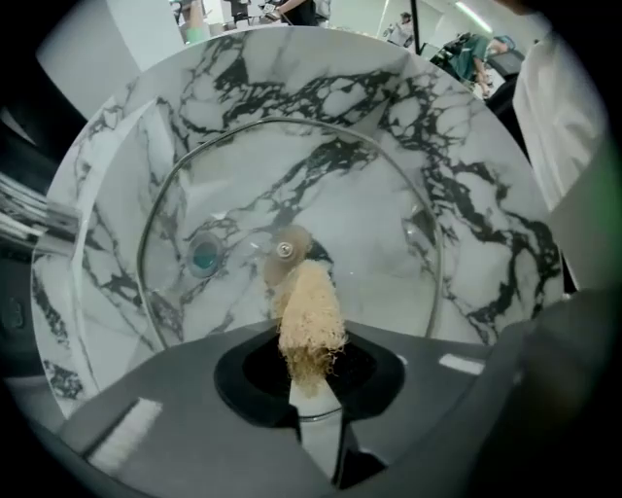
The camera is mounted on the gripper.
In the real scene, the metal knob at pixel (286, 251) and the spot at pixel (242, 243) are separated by 2.8 inches, point to point.
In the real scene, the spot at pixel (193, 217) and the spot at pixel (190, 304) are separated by 4.8 inches, point to point.
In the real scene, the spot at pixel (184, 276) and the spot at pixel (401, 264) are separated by 11.4 inches, point to point.
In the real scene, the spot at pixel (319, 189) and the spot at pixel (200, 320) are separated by 9.2 inches, point to point.
